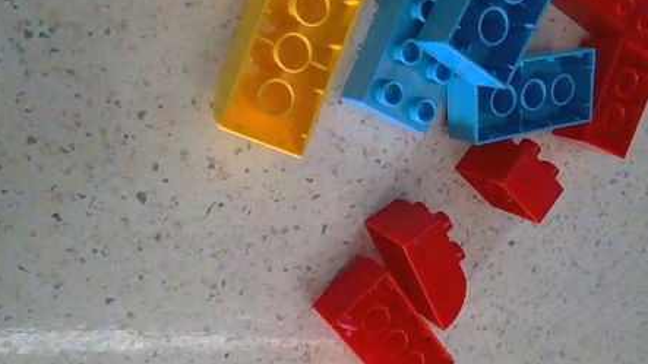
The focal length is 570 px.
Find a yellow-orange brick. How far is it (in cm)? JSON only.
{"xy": [288, 48], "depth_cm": 18.8}
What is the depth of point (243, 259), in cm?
22.3
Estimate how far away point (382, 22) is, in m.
0.207
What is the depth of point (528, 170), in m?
0.233
